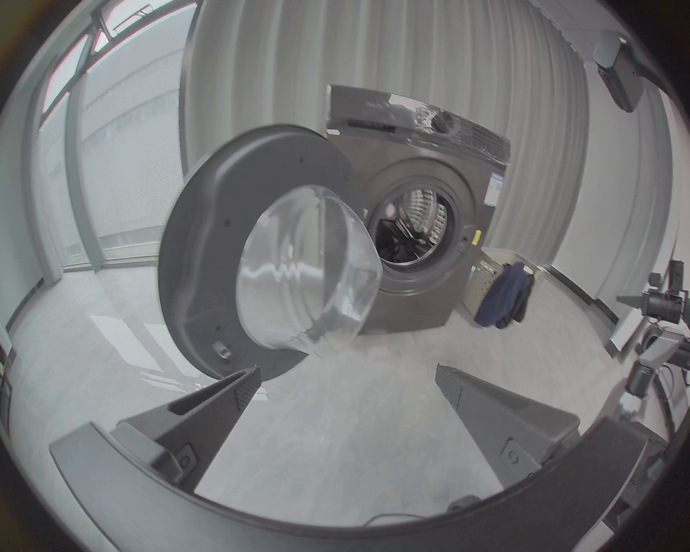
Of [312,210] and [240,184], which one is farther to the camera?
[312,210]

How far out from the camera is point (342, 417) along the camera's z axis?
0.505 metres

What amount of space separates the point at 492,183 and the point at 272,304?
28.31 inches

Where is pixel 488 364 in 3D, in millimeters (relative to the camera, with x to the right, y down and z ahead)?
(652, 410, 667)

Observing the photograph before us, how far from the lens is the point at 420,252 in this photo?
82.3cm

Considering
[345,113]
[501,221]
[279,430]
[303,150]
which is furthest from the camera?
[501,221]

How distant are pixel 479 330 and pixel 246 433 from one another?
1128 millimetres

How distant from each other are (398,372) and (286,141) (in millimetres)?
766

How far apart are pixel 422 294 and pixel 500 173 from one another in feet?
1.728

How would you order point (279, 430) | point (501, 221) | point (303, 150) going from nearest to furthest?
point (303, 150)
point (279, 430)
point (501, 221)

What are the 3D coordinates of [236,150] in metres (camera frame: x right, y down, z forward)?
(-0.111, -0.128, 0.152)

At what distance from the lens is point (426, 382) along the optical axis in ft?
2.027

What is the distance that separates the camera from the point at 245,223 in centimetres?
18.6

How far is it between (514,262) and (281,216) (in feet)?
4.493

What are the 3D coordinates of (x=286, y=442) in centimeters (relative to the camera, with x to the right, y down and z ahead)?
(-17.2, 49.2, 41.8)

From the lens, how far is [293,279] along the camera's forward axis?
221mm

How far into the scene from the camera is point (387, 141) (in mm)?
400

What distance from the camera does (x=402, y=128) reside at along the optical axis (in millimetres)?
377

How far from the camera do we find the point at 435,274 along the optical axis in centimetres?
66.0

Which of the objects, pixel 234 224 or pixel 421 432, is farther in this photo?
pixel 421 432

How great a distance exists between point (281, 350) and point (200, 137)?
42.46 inches

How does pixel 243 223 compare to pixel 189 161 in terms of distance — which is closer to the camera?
pixel 243 223

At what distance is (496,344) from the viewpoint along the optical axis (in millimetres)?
764
